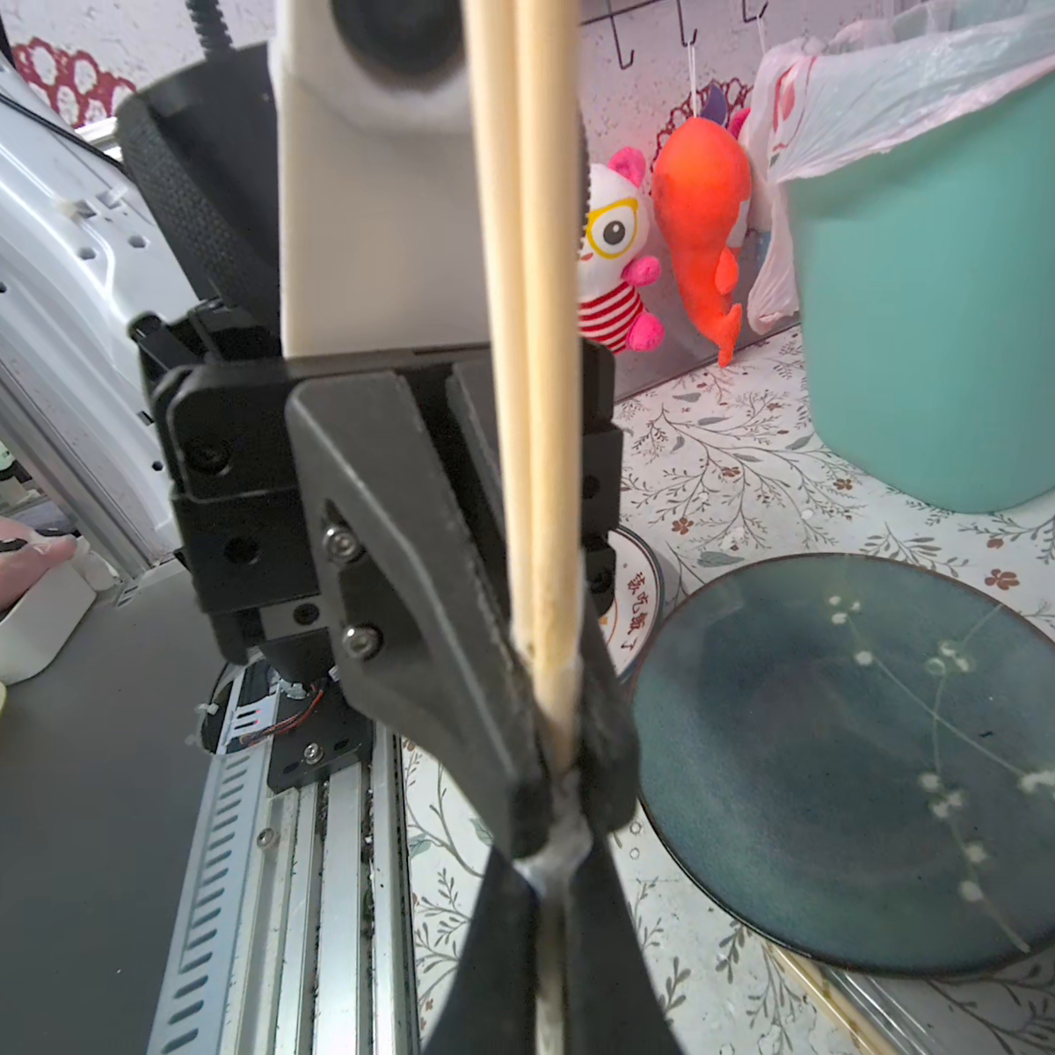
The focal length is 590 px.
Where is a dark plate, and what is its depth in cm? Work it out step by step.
Location: (883, 776)
Endpoints: (883, 558), (883, 974)
Apparent size = 974 - 558 = 416 px
True size ~ 20.8 cm
Distance from the camera = focal length * true size / apparent size = 590 * 20.8 / 416 = 29.5 cm
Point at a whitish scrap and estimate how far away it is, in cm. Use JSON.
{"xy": [561, 833], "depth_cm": 7.7}
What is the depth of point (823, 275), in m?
0.399
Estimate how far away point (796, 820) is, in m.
0.278
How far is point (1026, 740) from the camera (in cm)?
27.0
